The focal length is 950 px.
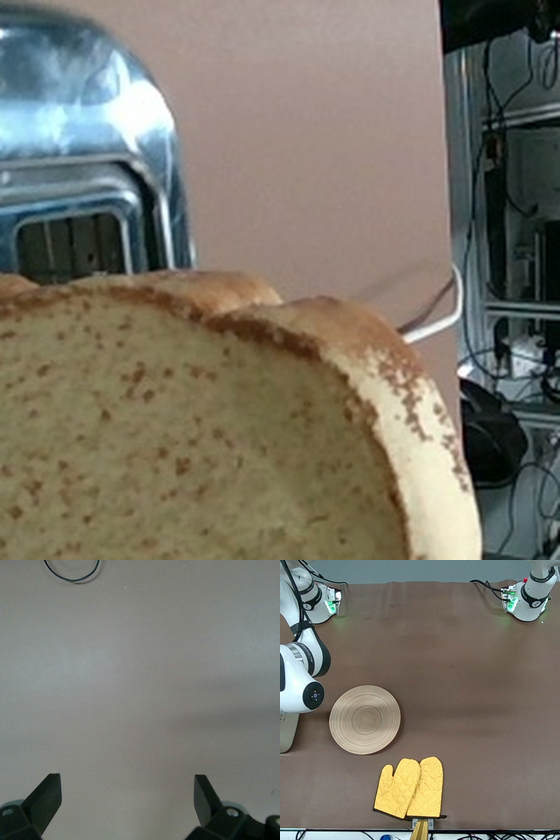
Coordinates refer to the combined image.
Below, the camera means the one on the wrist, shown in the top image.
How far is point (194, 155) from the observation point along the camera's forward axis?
571mm

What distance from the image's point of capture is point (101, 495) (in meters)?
0.185

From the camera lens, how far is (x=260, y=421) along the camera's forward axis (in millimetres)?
159

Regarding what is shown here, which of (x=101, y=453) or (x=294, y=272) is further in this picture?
(x=294, y=272)

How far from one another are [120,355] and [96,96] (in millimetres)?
117

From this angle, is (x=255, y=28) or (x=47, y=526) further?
(x=255, y=28)

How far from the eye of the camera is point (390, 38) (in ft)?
2.423

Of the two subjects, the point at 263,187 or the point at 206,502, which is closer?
the point at 206,502

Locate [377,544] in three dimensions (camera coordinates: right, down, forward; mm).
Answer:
(15, 42, 148)

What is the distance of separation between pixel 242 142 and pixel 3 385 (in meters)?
0.424

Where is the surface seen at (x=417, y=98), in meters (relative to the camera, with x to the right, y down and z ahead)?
(0.112, -0.148, 0.773)

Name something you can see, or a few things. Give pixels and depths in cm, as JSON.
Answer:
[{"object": "bread", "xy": [128, 524], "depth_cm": 18.2}]

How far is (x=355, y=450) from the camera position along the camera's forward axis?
147mm

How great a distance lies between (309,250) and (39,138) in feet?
1.350

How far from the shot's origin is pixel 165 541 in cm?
17.8

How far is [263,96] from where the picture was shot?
2.028 feet

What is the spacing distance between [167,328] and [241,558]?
0.042m

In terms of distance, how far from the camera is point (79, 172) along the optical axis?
0.882ft
